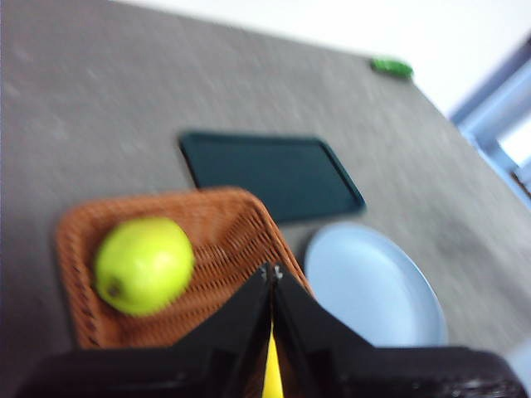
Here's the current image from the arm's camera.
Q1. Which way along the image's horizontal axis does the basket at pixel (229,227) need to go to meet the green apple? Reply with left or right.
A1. left

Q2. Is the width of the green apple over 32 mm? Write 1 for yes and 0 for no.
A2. 1

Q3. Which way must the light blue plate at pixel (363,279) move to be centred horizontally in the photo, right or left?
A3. left

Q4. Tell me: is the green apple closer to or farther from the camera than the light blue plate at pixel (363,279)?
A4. closer

